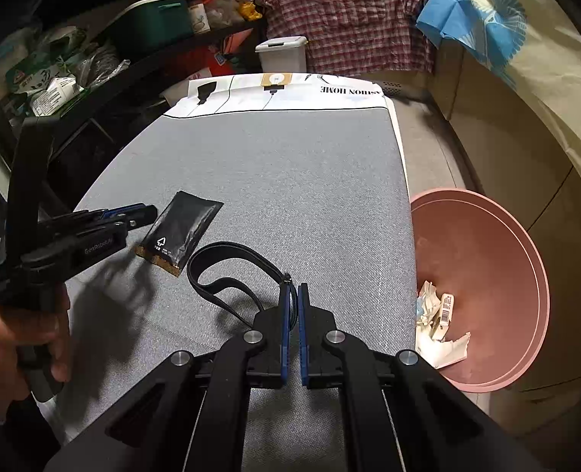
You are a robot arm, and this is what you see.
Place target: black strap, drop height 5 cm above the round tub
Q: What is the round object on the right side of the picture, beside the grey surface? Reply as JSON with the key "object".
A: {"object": "pink bin"}
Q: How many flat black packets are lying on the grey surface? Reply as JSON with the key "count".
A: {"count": 1}
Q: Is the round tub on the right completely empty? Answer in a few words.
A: No, there are items inside.
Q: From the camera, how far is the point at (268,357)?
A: ~7.1cm
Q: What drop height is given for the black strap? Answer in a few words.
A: 5 cm
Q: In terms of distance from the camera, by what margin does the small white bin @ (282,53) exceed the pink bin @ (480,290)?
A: ~45.7cm
